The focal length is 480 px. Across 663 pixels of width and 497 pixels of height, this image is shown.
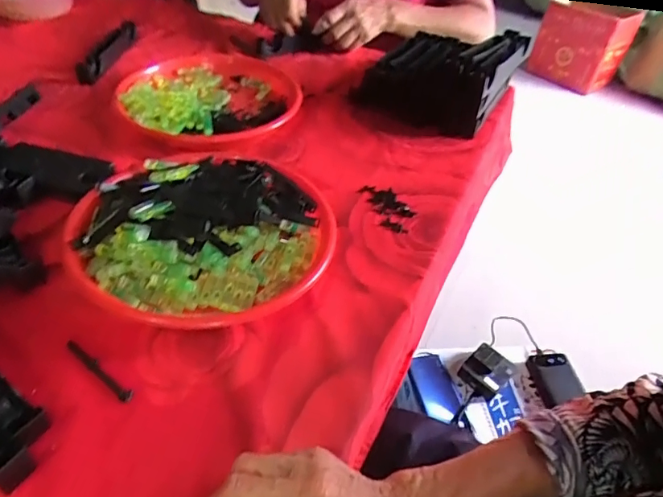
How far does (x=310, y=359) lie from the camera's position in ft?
1.364

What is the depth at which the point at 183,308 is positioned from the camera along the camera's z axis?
41.4 centimetres

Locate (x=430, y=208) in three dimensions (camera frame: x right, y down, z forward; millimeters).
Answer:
(116, -47, 570)

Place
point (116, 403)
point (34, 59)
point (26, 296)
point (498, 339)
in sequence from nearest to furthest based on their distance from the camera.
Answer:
1. point (116, 403)
2. point (26, 296)
3. point (34, 59)
4. point (498, 339)

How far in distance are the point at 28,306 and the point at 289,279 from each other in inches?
9.10

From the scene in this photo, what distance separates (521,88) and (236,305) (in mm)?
2225

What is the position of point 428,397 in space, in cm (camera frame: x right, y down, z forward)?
(15.9, 24.6, 79.2)

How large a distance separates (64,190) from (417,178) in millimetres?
409

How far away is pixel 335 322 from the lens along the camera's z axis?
441 mm

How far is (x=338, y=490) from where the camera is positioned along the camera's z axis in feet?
0.945

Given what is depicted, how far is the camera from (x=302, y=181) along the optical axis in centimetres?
52.6

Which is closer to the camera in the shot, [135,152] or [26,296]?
[26,296]

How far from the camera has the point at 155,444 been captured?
339 millimetres

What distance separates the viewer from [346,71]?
82.4 cm

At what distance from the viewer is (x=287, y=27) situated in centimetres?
78.7

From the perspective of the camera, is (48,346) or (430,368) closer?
(48,346)

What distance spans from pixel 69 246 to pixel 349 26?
1.803ft

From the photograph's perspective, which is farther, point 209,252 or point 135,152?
point 135,152

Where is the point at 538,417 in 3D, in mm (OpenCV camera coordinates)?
(160, 131, 375)

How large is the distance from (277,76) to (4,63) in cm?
45.2

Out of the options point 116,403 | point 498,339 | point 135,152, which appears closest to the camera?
point 116,403

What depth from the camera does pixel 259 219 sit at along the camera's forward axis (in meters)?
0.479

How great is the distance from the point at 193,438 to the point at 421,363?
0.582 meters
